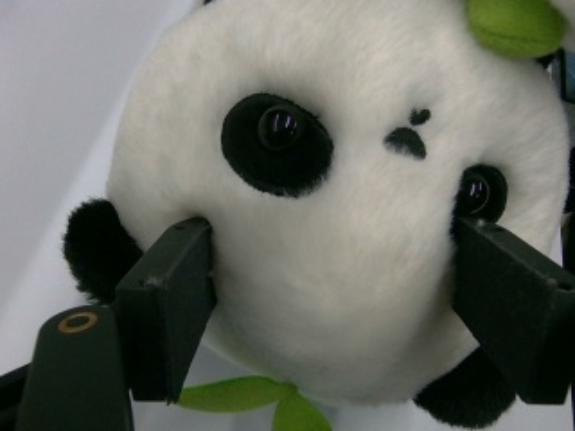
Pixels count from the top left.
(1) Distance between the point at 229,221 and the point at 31,263 please
Measure in mm. Format: JSON
Solution: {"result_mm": 122}
(2) What is the depth value of the point at 31,263, in mm? Format: JSON
Solution: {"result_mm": 166}
(3) Say the depth of the point at 340,184. Measure in mm. Format: JSON
Solution: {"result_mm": 86}
(4) What's farther from the viewpoint: the point at 9,146 or the point at 372,291? Format: JSON
Solution: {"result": "point at 9,146"}
(5) depth of the point at 248,268
Measure in mm. Format: JSON
Solution: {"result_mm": 91}
(6) What distance separates the point at 229,221 from the camera, in mm? Format: JSON
Solution: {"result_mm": 92}
